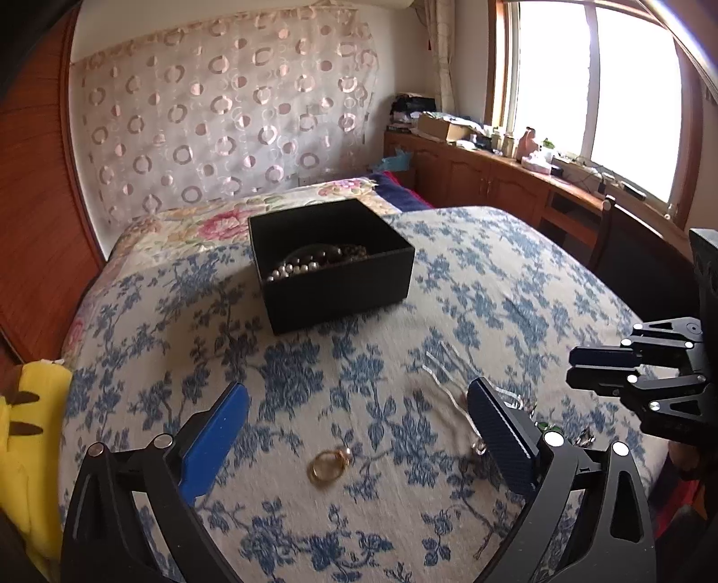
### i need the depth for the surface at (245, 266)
approx. 30.0 cm

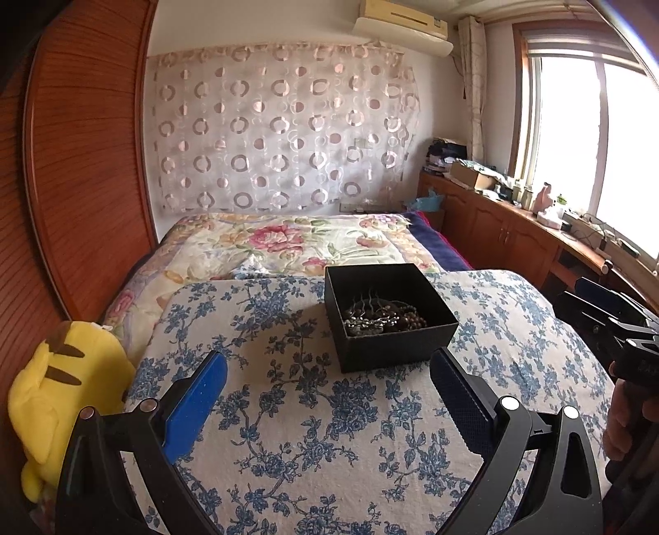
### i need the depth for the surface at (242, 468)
approx. 16.1 cm

